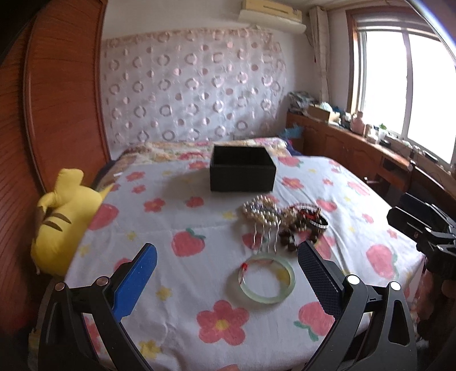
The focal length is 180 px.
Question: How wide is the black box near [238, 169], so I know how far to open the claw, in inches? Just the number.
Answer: 4.9

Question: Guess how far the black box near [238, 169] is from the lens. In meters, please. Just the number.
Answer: 0.321

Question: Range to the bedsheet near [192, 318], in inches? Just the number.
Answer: 5.9

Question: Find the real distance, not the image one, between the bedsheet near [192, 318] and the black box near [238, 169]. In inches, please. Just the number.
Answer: 10.0

